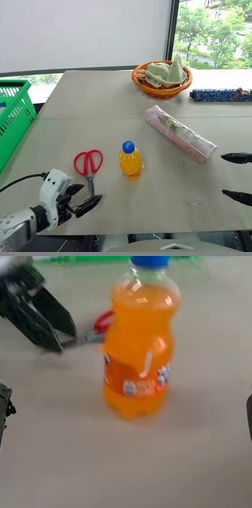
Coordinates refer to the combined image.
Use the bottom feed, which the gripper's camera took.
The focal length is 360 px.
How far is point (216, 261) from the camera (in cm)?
68.0
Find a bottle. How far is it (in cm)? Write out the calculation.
Location: (141, 333)
Edges: (110, 326), (172, 333)
Apparent size = √((172 − 110)² + (333 − 326)²) = 62 px
Actual size ≈ 5.2 cm
Distance from the camera = focal length × actual size / apparent size = 360 × 5.2 / 62 = 30.2 cm
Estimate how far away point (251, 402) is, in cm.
10.1
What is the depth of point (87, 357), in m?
0.405
